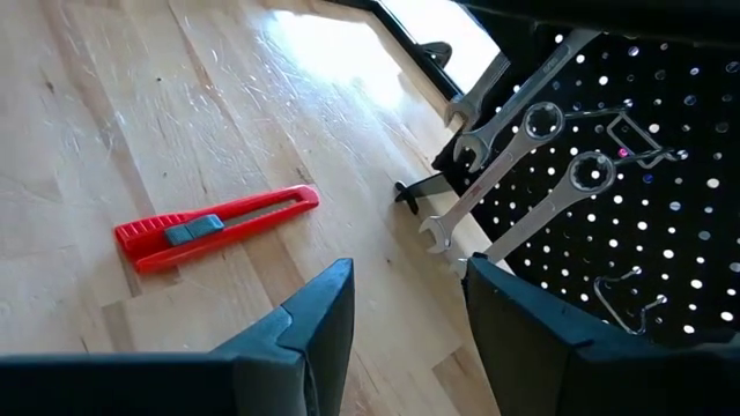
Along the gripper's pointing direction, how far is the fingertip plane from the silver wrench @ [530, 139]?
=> 11.9 cm
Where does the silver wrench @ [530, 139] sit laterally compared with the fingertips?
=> 7.7 cm to the right
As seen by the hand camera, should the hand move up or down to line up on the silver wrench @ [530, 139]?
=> Up
